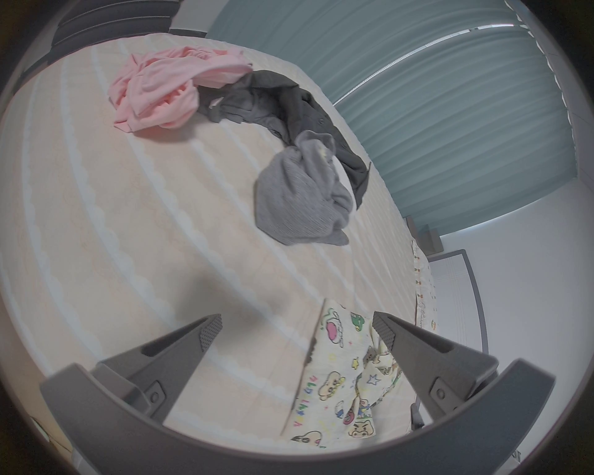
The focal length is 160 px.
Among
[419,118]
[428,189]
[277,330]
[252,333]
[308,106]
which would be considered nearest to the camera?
[252,333]

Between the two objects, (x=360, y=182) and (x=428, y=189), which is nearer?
(x=360, y=182)

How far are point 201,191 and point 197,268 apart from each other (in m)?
0.096

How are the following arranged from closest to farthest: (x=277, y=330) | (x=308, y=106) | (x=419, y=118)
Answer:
(x=277, y=330), (x=308, y=106), (x=419, y=118)

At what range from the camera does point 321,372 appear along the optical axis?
7.17 inches

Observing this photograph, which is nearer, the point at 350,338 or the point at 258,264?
the point at 258,264

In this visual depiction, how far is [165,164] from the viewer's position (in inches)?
6.04

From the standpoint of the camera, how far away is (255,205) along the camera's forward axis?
0.767 ft

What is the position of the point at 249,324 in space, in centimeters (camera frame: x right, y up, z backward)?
(-5.5, -10.3, -17.2)

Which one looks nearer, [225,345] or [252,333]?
[225,345]

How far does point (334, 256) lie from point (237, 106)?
1.169 feet

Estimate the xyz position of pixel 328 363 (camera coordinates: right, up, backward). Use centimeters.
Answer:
(4.7, -18.3, -19.3)

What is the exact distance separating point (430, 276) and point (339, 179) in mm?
1191

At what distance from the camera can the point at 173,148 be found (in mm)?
163

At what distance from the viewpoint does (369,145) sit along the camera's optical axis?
1.174m

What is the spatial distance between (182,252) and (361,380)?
0.348 m

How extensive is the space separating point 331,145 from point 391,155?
129.5 cm

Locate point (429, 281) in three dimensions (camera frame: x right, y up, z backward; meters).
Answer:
(0.906, -0.299, -0.867)

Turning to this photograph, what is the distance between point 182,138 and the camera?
0.176 metres

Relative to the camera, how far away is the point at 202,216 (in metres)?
0.174

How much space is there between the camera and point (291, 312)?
218 millimetres

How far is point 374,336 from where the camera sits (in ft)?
0.954

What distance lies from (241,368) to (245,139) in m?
0.348
